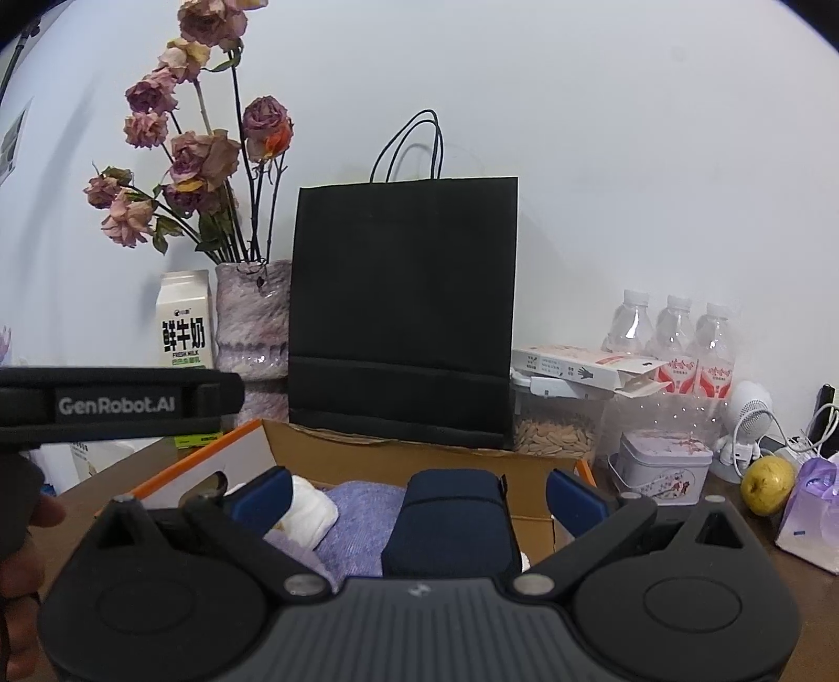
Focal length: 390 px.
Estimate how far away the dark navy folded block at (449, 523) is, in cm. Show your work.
Actual span ~ 6.7 cm
Edges: (394, 524), (511, 522)
Span in pixels = sqrt((511 - 394)**2 + (524 - 522)**2) = 117 px
Distance from the camera = focal length * actual span / span in pixels = 390 * 6.7 / 117 = 22.3 cm
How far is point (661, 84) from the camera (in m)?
0.352
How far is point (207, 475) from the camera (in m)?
0.305
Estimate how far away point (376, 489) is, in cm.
28.9
